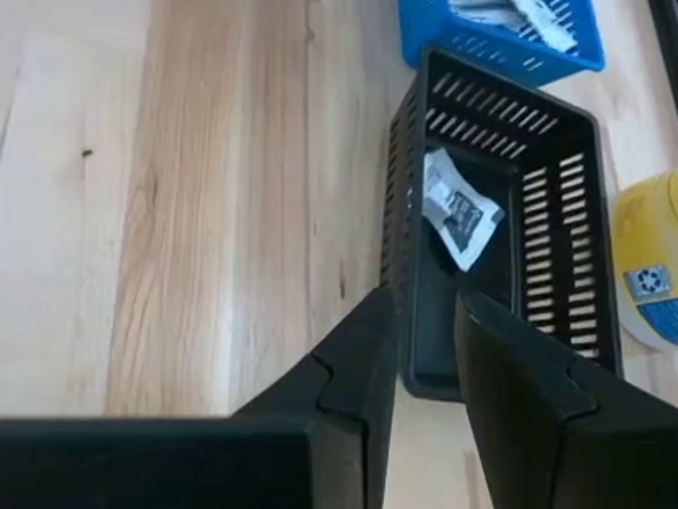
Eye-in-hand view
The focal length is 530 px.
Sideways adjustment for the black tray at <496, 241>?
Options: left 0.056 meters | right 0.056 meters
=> right 0.056 meters
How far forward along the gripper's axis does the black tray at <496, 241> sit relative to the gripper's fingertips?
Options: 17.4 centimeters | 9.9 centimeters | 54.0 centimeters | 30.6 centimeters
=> 17.4 centimeters
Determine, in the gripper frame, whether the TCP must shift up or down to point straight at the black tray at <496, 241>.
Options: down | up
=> down
